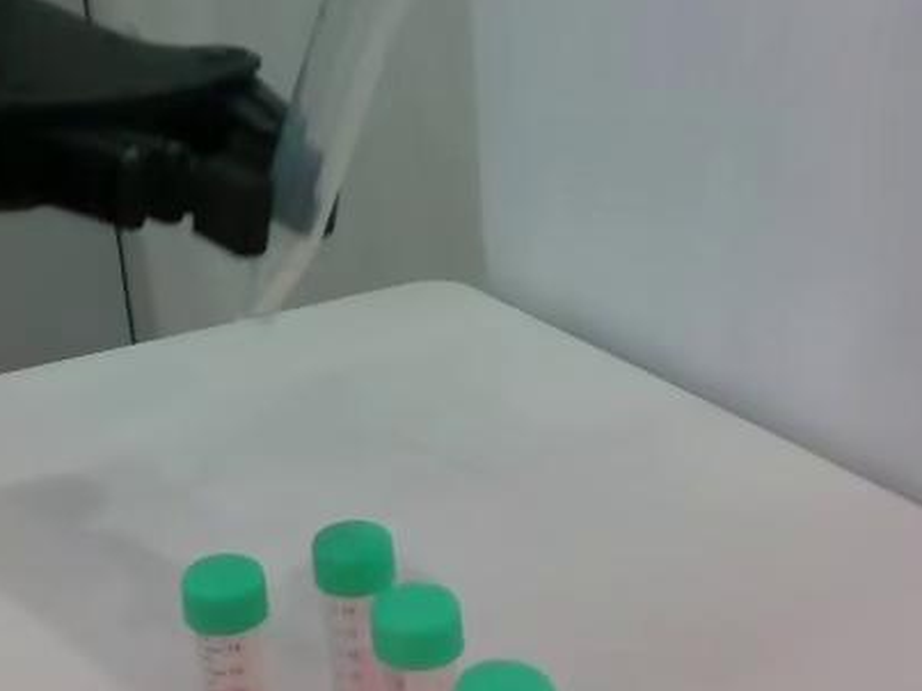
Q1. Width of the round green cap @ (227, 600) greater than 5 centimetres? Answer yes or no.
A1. No

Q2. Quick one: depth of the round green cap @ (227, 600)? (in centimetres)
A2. 32.7

